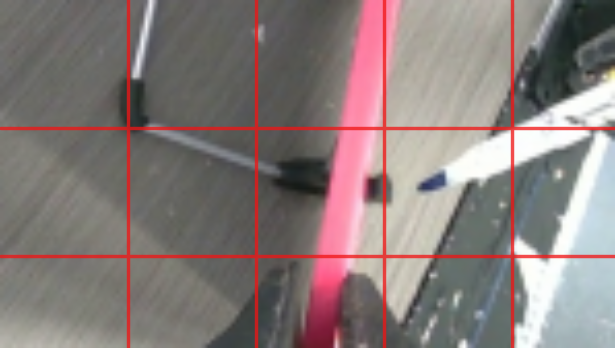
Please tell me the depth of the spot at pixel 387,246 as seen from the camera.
46.8 cm.

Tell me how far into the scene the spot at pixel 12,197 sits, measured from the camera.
32.4 cm.

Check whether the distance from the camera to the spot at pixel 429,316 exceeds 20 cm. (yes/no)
Yes.

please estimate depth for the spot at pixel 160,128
37.0 cm.

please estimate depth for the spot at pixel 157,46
37.6 cm.

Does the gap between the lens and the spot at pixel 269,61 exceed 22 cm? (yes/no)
Yes.

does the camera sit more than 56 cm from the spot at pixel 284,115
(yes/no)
No.

